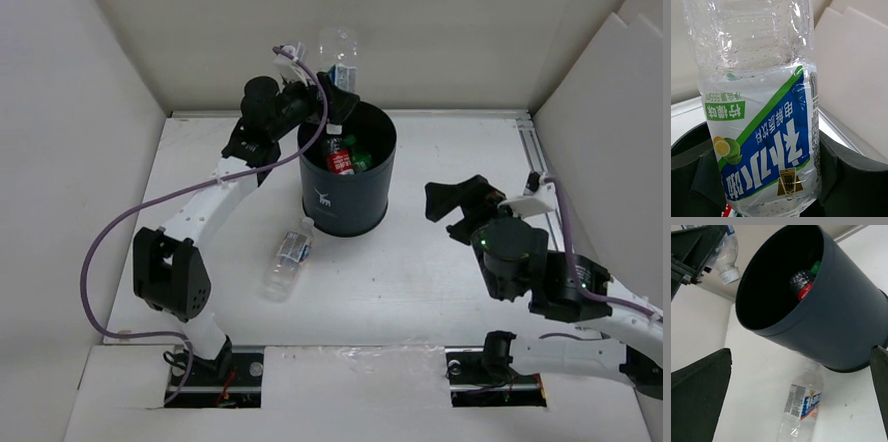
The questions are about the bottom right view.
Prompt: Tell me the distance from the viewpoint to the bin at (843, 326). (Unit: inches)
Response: 16.3 in

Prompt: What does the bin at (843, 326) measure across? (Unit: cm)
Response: 20.0 cm

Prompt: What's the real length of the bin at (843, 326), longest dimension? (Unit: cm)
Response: 33.9 cm

